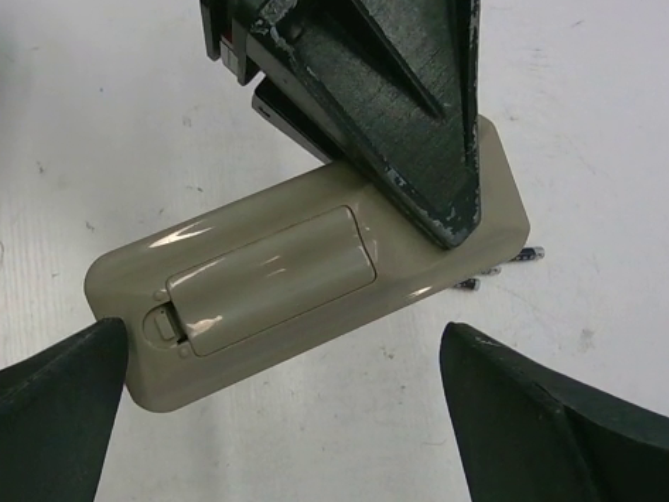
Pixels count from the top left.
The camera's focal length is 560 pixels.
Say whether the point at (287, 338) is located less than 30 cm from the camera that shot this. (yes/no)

yes

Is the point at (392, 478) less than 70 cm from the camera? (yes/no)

yes

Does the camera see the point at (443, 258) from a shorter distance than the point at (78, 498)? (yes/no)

no

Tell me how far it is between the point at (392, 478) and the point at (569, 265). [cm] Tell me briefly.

approx 22.9 cm

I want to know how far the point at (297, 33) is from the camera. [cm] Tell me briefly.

About 13.8 cm from the camera.

